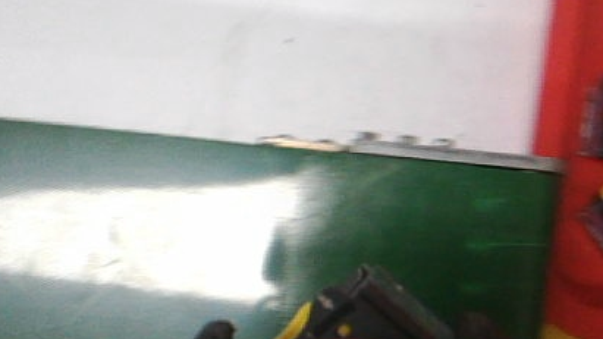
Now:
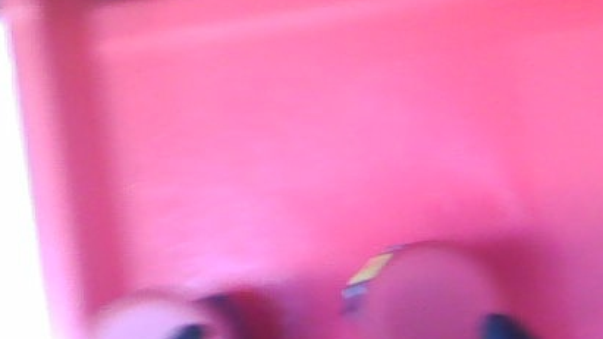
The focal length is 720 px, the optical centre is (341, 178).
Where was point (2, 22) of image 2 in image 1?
out of view
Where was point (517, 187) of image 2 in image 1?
out of view
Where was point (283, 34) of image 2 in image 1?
out of view
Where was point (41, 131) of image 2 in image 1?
out of view
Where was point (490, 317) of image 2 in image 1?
on the gripper
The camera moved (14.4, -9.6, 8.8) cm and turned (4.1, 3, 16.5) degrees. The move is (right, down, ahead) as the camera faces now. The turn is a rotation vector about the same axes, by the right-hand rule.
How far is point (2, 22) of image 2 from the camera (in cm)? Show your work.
Same point in image 1: out of view, so can't triangulate
Depth by eye ≈ 24.6 cm
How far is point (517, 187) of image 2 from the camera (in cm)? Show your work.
Same point in image 1: out of view, so can't triangulate
Depth by eye ≈ 26.5 cm
